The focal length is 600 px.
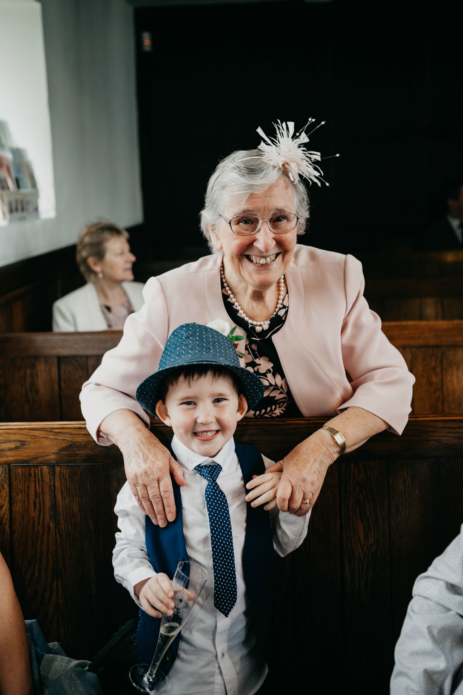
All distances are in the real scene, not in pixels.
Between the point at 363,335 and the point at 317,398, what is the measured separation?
206 mm

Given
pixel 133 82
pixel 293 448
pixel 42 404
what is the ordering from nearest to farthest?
pixel 293 448 < pixel 42 404 < pixel 133 82

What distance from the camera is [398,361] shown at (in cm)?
159

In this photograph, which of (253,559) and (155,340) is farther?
(155,340)

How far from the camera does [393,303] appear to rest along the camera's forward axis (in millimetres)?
3367

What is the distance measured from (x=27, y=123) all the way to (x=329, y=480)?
3198 millimetres

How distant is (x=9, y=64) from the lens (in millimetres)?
3535

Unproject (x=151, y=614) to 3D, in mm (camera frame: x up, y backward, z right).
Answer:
(-531, -1205, -160)

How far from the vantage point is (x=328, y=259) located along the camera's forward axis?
1667mm

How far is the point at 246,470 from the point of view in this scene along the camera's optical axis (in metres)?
1.40

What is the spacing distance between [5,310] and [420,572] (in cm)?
240

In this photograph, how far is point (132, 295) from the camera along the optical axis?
347cm

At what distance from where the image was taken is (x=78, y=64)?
4.66 metres

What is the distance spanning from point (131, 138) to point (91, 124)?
4.72 ft

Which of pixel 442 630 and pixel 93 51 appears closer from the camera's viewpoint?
pixel 442 630

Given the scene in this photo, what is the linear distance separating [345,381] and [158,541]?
64 centimetres

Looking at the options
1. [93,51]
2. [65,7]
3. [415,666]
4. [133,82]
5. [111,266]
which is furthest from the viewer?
[133,82]

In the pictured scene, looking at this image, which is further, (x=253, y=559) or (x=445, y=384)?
(x=445, y=384)

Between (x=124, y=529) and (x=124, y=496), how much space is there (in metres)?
0.08

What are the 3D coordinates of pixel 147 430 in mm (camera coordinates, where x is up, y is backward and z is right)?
(-196, -1427, -199)

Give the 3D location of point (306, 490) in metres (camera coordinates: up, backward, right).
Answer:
(-0.31, -1.32, 0.16)

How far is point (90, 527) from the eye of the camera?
154 cm

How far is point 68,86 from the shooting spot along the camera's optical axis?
443 centimetres
